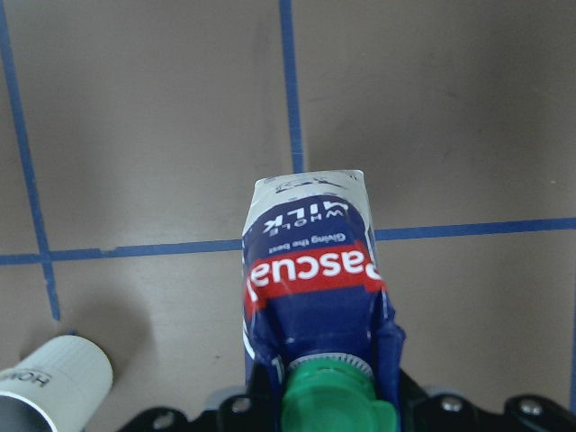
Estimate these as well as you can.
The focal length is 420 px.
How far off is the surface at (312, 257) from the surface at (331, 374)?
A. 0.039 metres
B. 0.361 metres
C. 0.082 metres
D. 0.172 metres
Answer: A.
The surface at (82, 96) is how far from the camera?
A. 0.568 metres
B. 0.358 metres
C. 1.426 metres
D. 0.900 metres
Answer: B.
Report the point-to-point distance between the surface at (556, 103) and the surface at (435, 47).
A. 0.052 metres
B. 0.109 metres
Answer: B.
